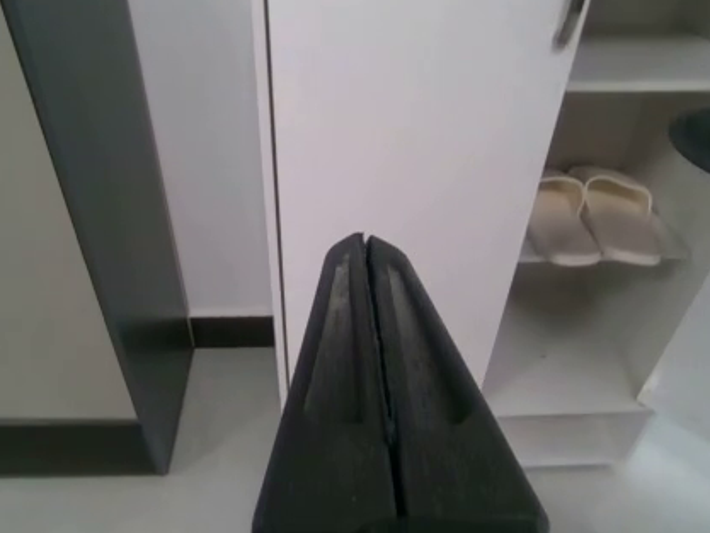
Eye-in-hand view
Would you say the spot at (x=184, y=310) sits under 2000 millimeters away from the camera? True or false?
True.

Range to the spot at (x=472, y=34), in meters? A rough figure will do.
Around 0.44 meters.

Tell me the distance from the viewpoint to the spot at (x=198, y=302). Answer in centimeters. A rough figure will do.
Around 93 centimeters.

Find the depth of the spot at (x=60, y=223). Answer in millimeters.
Around 512 millimeters.

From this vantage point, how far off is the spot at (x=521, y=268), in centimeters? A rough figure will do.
Around 92 centimeters.

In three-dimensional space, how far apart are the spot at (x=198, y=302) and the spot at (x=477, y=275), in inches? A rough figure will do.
Around 20 inches.

